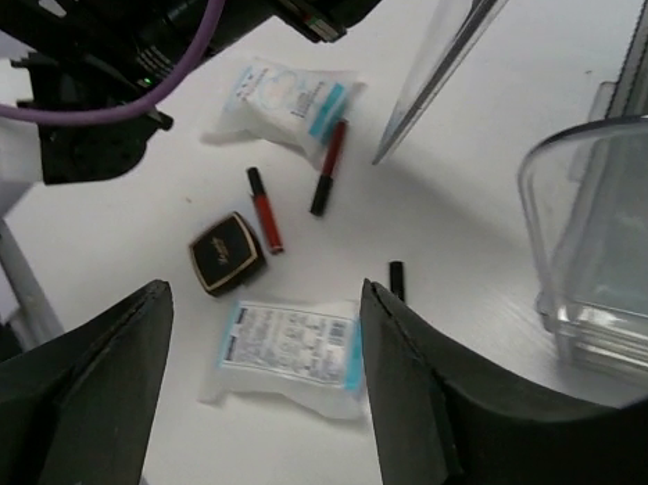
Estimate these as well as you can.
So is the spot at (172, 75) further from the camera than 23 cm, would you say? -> yes
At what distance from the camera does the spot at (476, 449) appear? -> 6 cm
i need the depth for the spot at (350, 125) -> 55 cm
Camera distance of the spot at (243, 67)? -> 65 cm
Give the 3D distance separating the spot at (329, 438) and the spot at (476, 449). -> 40 cm
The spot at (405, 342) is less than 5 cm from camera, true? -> no
